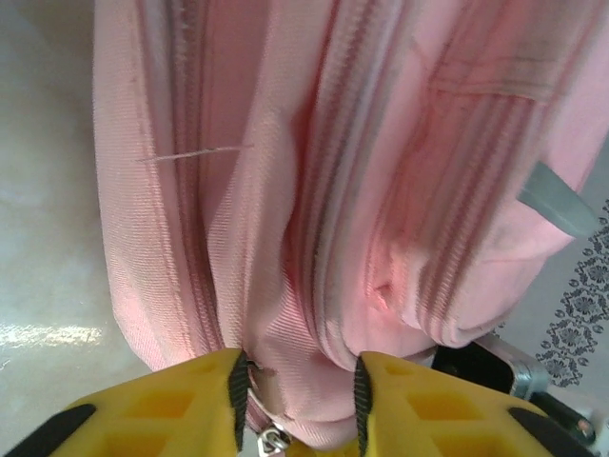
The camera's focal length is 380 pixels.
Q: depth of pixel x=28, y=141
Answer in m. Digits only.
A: 0.130
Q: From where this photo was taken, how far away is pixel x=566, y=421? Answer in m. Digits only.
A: 0.146
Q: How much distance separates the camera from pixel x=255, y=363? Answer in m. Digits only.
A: 0.111
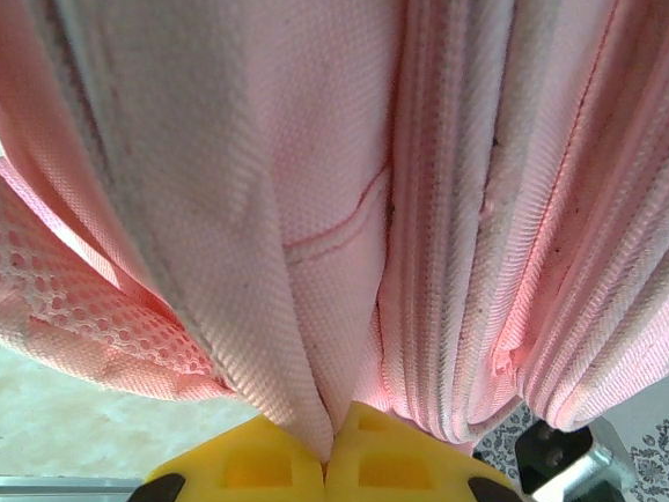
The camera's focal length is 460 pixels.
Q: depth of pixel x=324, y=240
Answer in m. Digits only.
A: 0.074
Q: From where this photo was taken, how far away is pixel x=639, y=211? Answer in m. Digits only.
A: 0.085
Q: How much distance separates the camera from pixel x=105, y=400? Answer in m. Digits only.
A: 0.256
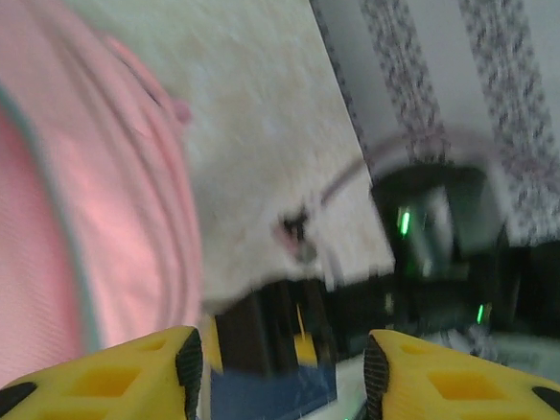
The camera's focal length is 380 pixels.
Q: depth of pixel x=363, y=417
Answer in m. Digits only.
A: 0.491
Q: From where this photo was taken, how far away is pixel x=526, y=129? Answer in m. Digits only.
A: 0.518
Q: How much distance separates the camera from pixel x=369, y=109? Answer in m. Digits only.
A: 0.640
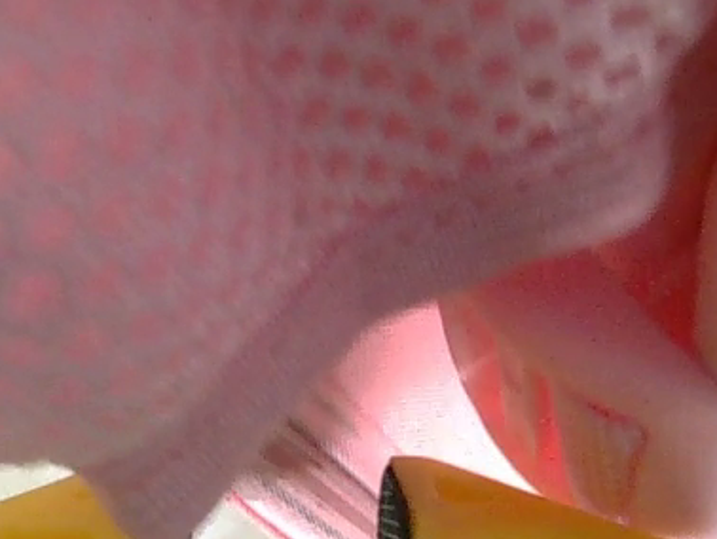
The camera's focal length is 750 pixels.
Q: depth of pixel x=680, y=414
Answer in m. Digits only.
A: 0.079
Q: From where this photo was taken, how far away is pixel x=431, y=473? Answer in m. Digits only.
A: 0.086
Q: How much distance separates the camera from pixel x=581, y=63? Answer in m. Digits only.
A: 0.062
